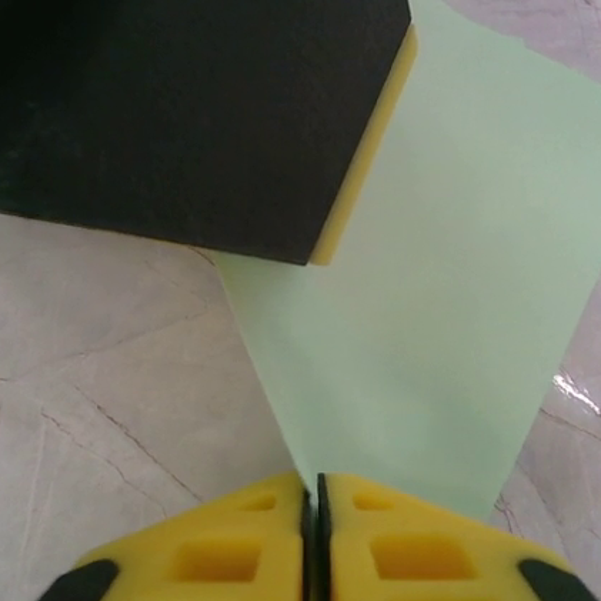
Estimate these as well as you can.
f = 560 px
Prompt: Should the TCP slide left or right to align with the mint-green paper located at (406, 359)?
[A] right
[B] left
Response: [A]

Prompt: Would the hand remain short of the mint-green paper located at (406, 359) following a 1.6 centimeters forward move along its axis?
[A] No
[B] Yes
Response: [B]

